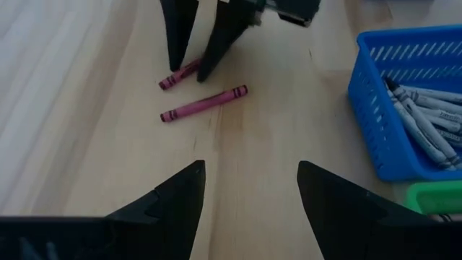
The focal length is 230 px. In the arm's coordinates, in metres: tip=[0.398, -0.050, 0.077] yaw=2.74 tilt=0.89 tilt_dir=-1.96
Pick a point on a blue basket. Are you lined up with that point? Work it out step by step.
Blue basket: pixel (369, 94)
Spot straight below the gripper: (248, 209)
Gap right in the image ~ 0.091 m
Gap up in the image ~ 0.072 m
Image right, in the arm's axes = (cos(yaw), sin(yaw)) = (cos(2.74), sin(2.74)) = (-0.920, 0.391)
Image up, in the arm's axes = (-sin(yaw), cos(yaw)) = (-0.391, -0.920)
Move = gap right * image right + gap up * image up = 0.091 * (-0.920, 0.391) + 0.072 * (-0.391, -0.920) = (-0.112, -0.031) m
Target = tip + move = (0.398, -0.050) + (-0.112, -0.031) = (0.286, -0.081) m
Distance to move = sqrt((-0.112)**2 + (-0.031)**2) = 0.116 m
Lined up (within 0.02 m)? 0.116 >= 0.02, so no
